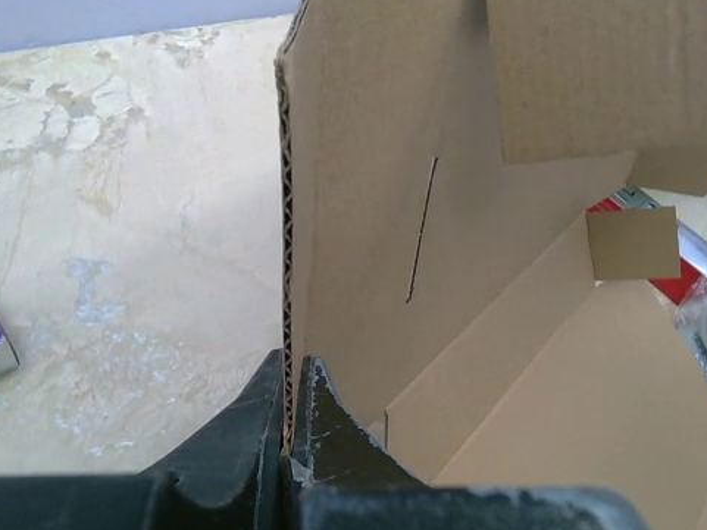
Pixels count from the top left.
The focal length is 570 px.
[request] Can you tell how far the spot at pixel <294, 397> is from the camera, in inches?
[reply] 4.3in
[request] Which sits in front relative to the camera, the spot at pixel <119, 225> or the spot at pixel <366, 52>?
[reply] the spot at pixel <366, 52>
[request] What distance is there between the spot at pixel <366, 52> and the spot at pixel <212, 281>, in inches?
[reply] 12.8in
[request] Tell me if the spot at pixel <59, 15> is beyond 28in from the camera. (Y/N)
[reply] N
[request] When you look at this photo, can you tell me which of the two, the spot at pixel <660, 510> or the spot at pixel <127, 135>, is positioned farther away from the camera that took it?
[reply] the spot at pixel <127, 135>
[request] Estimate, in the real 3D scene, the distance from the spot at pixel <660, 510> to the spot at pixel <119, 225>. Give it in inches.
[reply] 17.5in
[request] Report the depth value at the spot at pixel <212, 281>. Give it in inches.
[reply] 16.9in
